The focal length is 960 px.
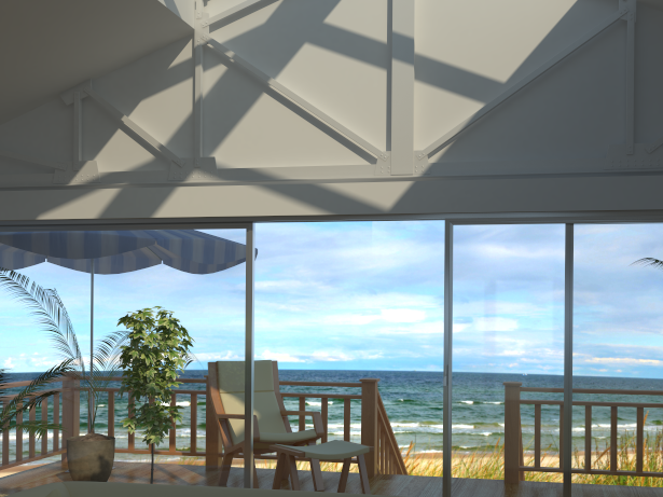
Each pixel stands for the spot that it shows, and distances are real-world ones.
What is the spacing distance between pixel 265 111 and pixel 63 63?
1.33m

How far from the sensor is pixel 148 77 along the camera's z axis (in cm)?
657

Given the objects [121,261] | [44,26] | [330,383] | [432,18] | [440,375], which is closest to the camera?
[44,26]

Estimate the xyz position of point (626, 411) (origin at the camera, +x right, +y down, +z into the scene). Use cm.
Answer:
(177, 97, 567)

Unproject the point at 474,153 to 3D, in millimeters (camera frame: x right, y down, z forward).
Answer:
(895, -589, 6018)

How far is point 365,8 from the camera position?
6248 millimetres

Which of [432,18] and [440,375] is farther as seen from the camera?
[440,375]

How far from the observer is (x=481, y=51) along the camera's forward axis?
6.05 metres

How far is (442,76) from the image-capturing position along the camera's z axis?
6.10 m

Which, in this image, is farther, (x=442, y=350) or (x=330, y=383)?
(x=442, y=350)

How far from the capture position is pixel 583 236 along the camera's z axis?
580cm

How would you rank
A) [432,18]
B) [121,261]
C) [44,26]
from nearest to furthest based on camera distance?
[44,26], [432,18], [121,261]

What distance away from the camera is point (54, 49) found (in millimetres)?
5994

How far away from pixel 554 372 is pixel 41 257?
357 cm

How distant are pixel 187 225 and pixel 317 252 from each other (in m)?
6.34

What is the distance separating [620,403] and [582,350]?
383 mm

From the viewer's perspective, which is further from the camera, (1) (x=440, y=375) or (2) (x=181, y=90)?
(1) (x=440, y=375)

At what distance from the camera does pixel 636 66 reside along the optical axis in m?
5.83

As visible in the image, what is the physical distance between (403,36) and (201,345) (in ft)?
7.87

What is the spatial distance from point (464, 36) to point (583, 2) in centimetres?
74

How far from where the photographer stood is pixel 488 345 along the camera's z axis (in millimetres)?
5882

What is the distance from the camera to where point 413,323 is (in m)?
12.6

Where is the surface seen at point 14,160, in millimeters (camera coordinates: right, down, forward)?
(-2222, -616, 6763)
